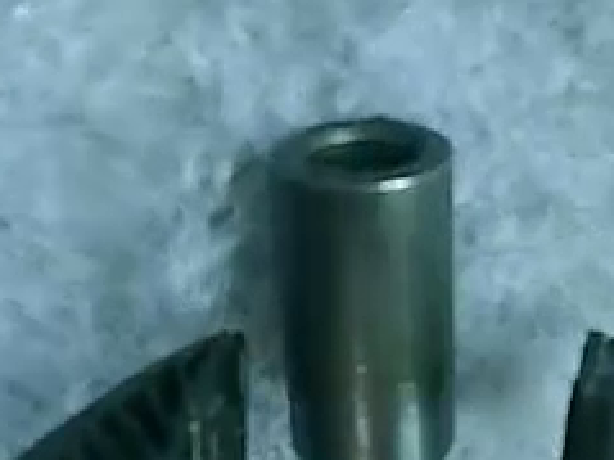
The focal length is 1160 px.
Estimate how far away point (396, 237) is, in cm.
10.7
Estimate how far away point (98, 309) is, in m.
0.128
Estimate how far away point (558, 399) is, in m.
0.131
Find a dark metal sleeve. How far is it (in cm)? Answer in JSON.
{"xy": [366, 294], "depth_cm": 11.0}
